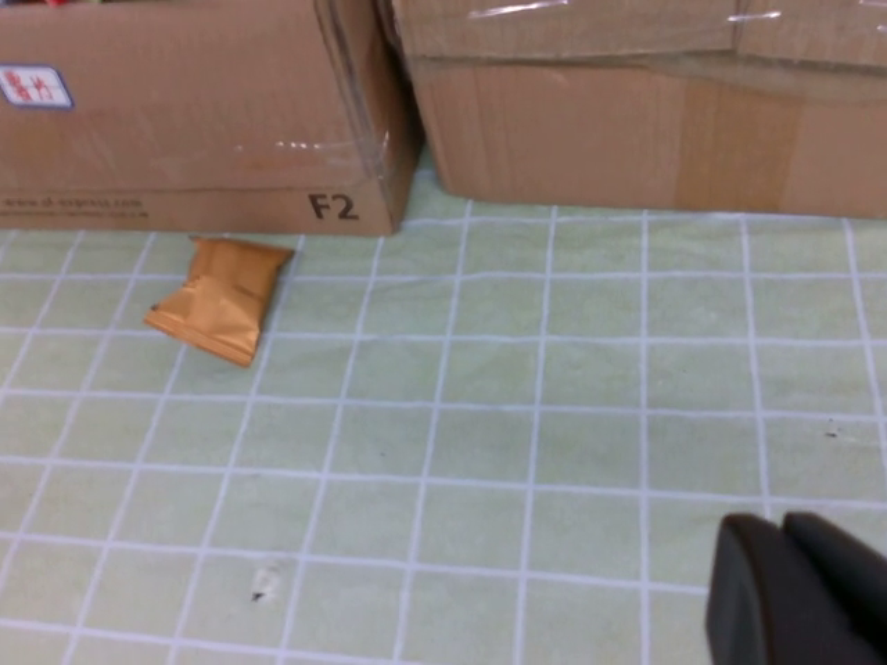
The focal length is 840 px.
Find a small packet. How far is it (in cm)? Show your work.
Position in the image: (216, 312)
Edge pixels: (195, 347), (240, 241)
Apparent size = √((240 - 195)² + (347 - 241)²) = 115 px
Physical size ≈ 6.5 cm
Depth = focal length · physical size / apparent size = 840 · 6.5 / 115 = 47.5 cm
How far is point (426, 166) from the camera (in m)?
0.495
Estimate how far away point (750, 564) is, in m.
0.100
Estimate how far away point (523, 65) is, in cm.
38.3
